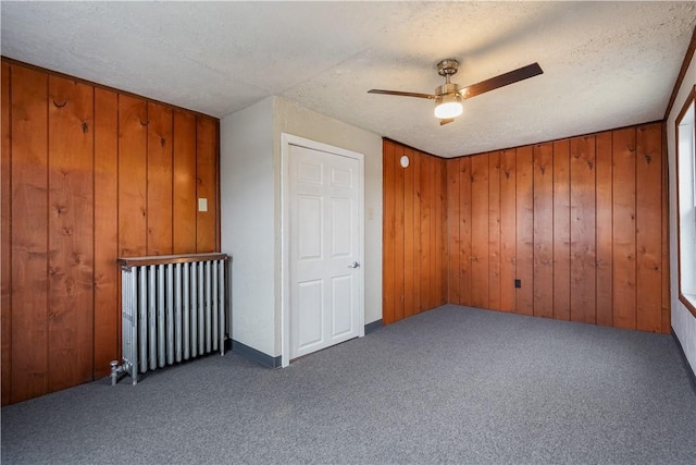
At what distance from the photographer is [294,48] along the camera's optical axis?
2.06 metres

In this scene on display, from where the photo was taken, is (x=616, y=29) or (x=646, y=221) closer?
(x=616, y=29)

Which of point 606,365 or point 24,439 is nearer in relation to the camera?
point 24,439

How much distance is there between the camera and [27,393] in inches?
89.2

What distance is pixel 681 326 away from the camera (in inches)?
115

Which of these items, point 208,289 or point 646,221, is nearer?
point 208,289

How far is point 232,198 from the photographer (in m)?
3.20

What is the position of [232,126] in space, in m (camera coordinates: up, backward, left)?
(1.03, -3.21, 1.14)

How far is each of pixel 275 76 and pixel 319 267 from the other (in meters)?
1.71

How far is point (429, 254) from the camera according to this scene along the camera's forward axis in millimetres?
4832

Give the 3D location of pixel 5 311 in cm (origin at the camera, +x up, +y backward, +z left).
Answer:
(-53, -217, 227)

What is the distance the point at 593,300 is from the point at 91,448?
4927 mm

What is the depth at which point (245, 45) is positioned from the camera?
2029 millimetres

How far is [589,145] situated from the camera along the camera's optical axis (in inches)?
157

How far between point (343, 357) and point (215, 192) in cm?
205

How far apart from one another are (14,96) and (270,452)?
2.82m

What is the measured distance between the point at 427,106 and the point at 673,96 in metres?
2.08

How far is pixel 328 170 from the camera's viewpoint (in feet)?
10.8

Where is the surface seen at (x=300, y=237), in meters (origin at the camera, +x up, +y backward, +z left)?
(-0.05, -3.06, 0.44)

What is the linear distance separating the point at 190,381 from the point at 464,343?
257 centimetres

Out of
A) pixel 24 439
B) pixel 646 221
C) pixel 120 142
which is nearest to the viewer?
pixel 24 439

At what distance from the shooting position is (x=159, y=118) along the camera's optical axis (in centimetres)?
291

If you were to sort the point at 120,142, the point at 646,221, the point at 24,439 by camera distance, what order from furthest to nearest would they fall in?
the point at 646,221 > the point at 120,142 > the point at 24,439
